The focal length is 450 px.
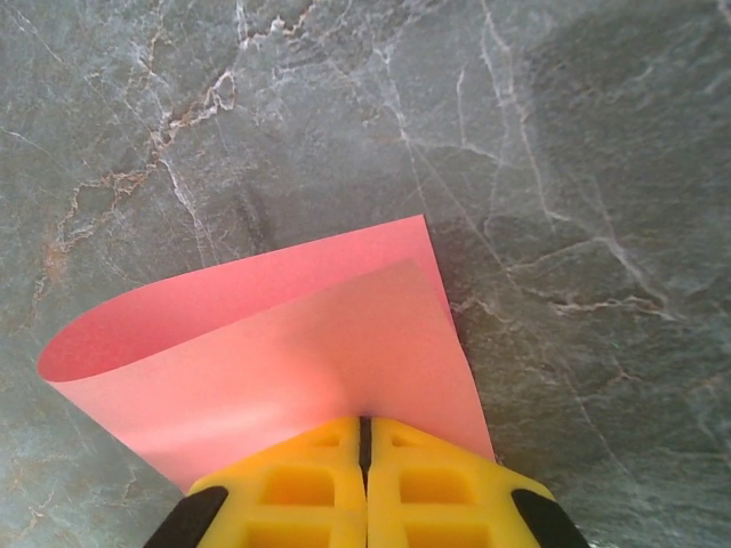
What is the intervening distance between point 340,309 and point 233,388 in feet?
0.12

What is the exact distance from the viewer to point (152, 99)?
0.302 feet

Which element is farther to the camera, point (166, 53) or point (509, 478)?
point (166, 53)

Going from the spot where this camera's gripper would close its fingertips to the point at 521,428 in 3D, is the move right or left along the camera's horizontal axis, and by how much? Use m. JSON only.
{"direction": "right", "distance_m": 0.026}

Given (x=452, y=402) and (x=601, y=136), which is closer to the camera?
(x=601, y=136)

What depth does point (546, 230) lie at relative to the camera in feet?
0.21

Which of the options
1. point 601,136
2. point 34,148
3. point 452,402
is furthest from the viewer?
point 34,148

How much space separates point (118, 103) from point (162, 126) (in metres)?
0.01

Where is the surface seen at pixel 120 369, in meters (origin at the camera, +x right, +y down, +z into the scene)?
(-0.063, 0.025, 0.113)

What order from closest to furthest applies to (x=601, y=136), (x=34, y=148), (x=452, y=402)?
(x=601, y=136) < (x=452, y=402) < (x=34, y=148)

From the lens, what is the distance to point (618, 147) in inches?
2.28

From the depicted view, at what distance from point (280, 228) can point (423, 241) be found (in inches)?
1.17

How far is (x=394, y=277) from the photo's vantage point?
0.08 m

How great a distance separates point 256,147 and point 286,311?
0.03m

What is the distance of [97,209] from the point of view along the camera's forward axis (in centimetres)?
11.2

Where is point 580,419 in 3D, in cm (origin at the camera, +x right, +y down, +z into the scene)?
(3.4, 2.4, 7.2)

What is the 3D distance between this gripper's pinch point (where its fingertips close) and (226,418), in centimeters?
3.6

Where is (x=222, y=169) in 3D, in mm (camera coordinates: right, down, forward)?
(-30, -20, 89)

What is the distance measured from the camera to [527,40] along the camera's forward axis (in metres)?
0.06

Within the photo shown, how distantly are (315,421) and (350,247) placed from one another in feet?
0.13

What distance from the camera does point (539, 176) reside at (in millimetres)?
63

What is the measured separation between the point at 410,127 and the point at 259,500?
59 mm

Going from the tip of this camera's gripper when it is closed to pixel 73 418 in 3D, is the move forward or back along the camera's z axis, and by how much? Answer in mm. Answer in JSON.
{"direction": "forward", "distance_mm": 62}

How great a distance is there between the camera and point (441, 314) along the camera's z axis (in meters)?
0.08

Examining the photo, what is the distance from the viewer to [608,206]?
6.1cm

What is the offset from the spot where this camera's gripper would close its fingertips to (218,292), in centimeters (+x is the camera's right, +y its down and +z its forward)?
(-3.3, -3.0, 0.2)
